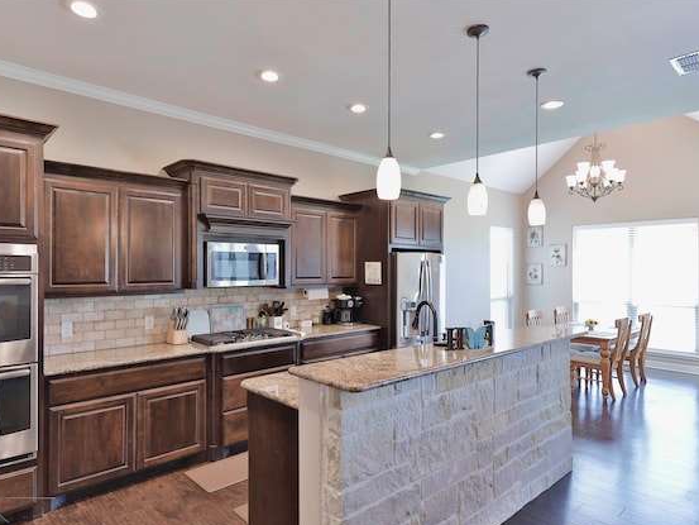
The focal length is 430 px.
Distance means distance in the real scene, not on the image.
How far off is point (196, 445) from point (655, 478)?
3.49 m

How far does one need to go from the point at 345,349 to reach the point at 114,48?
3.22 m

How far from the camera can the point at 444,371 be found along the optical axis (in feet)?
7.59

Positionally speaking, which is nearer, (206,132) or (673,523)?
(673,523)

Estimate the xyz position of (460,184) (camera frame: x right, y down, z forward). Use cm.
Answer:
(184, -130, 720)

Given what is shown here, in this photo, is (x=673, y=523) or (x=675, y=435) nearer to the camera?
(x=673, y=523)

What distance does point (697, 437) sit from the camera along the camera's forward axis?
4.06m

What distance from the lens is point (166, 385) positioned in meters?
3.24

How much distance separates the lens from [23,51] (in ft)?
9.32

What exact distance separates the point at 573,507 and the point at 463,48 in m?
3.07

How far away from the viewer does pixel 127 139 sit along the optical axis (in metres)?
3.63

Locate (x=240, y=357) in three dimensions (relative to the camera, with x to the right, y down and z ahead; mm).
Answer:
(-908, 792, 3619)

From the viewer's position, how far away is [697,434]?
412 centimetres

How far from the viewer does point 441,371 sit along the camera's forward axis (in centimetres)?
225

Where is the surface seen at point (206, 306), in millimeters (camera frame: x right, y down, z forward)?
(-1337, 415, 4058)

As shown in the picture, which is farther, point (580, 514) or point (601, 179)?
point (601, 179)

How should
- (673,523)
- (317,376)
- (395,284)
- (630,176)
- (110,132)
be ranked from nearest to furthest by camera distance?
(317,376) → (673,523) → (110,132) → (395,284) → (630,176)

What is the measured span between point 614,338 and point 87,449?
5536 millimetres

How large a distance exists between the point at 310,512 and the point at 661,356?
7.16m

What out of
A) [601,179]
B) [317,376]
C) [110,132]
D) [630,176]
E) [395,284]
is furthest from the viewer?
[630,176]

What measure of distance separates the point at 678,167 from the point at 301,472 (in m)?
7.41

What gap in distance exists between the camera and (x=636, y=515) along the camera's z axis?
2753mm

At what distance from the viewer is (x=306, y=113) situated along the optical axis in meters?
3.99
